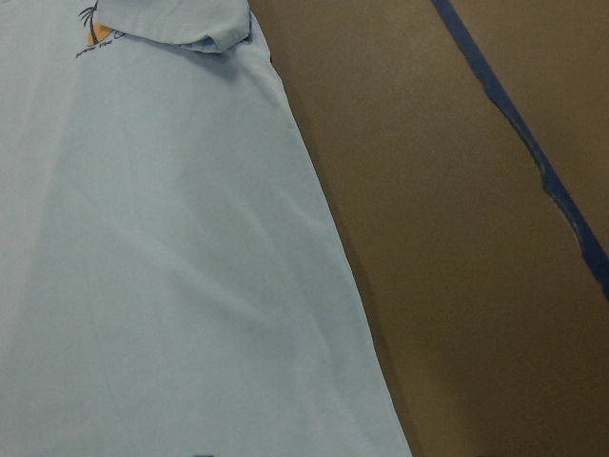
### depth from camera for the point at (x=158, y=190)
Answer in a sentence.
I'd estimate 33.6 centimeters.

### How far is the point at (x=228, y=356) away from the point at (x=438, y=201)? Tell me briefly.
roughly 16.0 centimeters

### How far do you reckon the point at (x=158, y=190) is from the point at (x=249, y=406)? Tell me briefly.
Approximately 17.2 centimeters.

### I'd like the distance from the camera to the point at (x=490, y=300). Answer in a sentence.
The point at (x=490, y=300) sits about 23.4 centimeters away.

